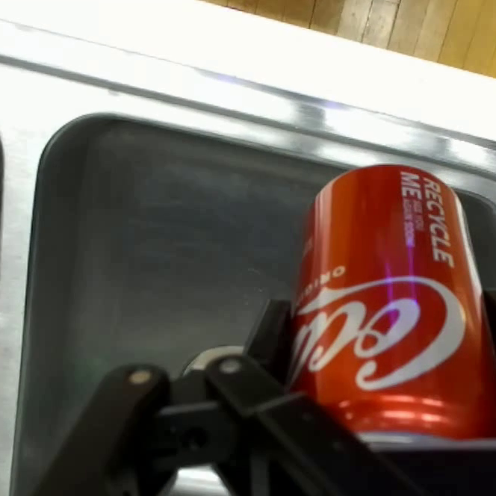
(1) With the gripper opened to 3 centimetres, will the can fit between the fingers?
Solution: no
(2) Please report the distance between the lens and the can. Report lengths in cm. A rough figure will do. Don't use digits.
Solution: fourteen centimetres
